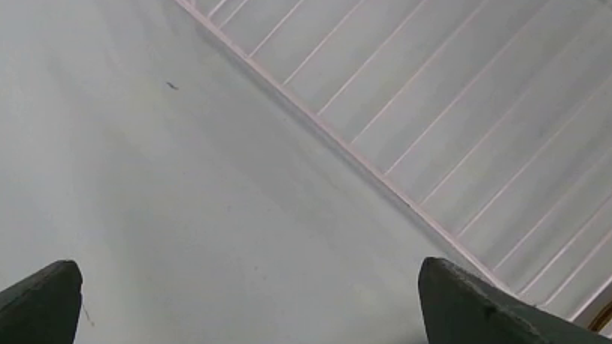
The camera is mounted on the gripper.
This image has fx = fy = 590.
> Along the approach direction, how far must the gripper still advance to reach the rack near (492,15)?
around 10.6 inches
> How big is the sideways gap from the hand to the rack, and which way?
right by 6.5 inches
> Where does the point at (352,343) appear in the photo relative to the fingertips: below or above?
below
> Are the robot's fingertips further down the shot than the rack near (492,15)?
yes
